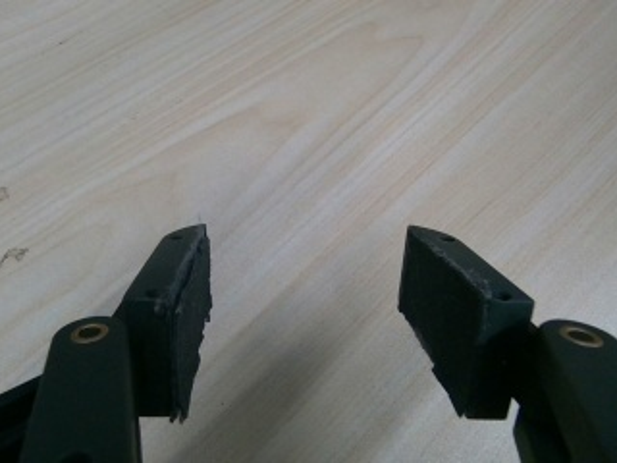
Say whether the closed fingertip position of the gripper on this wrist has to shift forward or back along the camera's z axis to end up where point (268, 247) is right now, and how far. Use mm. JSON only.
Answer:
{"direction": "forward", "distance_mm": 35}

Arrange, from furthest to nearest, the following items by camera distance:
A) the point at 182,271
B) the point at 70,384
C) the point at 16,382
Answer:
the point at 16,382, the point at 182,271, the point at 70,384

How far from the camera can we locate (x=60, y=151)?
157mm

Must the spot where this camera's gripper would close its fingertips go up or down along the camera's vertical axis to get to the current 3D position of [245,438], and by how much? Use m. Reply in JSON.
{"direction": "down", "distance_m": 0.054}

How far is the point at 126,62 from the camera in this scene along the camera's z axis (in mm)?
179

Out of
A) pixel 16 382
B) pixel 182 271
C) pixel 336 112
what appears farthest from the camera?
pixel 336 112

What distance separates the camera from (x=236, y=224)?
15.1cm

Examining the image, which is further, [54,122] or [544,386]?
[54,122]

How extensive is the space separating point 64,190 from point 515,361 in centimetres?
15.3

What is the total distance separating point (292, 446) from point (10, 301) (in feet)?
0.34

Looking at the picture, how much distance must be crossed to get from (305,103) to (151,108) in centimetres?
6.5

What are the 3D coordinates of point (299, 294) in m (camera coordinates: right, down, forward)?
(-0.003, 0.021, 0.142)

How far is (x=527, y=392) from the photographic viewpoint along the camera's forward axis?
0.07 metres

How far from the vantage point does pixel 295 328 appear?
13.7cm

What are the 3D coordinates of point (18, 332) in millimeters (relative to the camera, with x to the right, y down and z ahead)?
(-94, 33, 126)

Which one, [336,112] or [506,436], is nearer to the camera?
[506,436]

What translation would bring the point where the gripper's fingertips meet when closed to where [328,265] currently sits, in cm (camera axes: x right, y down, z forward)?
(0.8, 0.4, 3.4)

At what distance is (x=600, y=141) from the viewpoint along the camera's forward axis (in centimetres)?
18.4

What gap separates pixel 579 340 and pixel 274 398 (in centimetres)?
8.5

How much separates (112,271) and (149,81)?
3.43 inches

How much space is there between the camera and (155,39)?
18.7 cm

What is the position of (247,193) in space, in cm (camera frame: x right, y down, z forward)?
(-2.3, -1.4, 15.7)

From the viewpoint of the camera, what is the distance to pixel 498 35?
20.7cm

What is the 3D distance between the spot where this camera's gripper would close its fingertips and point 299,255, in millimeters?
34

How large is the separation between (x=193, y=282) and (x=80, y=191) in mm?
96

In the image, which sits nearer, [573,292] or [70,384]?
[70,384]

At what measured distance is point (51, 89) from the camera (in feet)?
0.56
